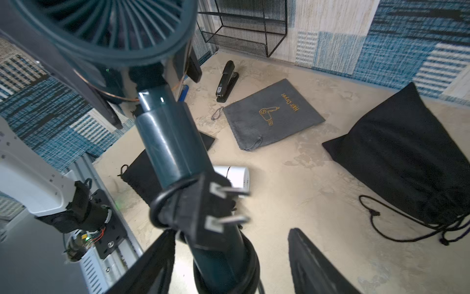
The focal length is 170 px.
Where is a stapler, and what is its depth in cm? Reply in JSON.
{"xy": [226, 81], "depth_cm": 61.3}
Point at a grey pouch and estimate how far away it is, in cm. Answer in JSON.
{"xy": [272, 114], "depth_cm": 52.6}
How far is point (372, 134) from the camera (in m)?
0.346
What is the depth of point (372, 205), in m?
0.343
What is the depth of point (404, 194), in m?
0.294
